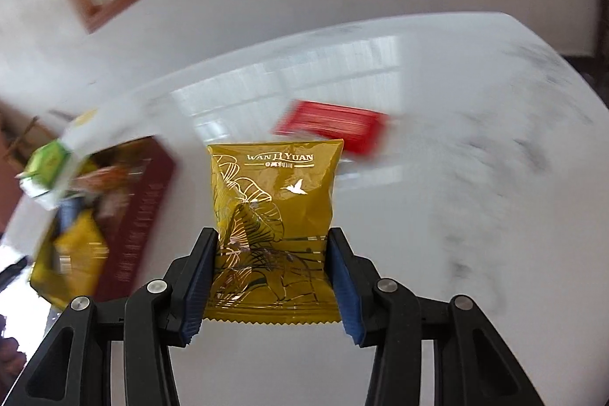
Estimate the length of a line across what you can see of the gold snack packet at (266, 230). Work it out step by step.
Actual size ≈ 4.4 cm
Opposite edges: (217, 230), (328, 232)
Size in the image = √((328 − 217)² + (232 − 230)²) = 111 px
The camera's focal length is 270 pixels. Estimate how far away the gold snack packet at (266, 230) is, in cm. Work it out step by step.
Distance = focal length × actual size ÷ size in the image = 270 × 4.4 ÷ 111 = 10.7 cm
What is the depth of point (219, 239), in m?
0.10
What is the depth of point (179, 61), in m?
1.14
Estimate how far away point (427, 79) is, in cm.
27.9
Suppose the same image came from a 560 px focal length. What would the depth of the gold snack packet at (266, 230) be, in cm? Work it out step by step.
Distance = focal length × actual size ÷ size in the image = 560 × 4.4 ÷ 111 = 22.2 cm
